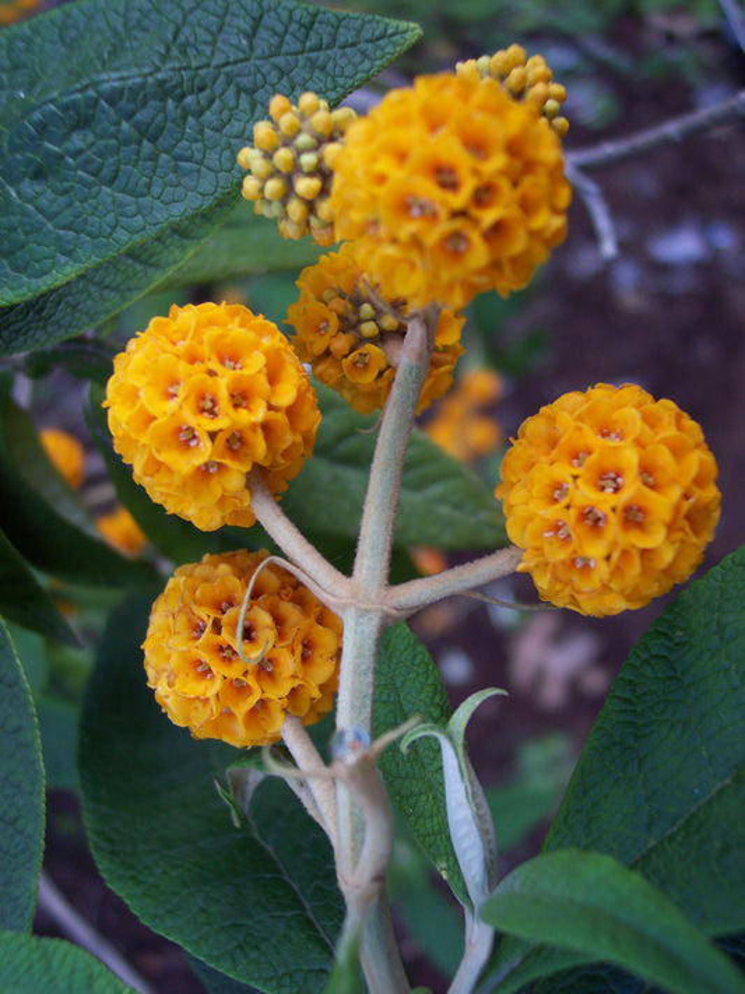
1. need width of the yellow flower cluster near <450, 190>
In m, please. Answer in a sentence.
I'd put it at 0.018 m.
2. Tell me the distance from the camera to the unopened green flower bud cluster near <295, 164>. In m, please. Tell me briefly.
Depth: 0.122 m.
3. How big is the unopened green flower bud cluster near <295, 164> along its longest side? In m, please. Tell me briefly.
Estimated 0.012 m.
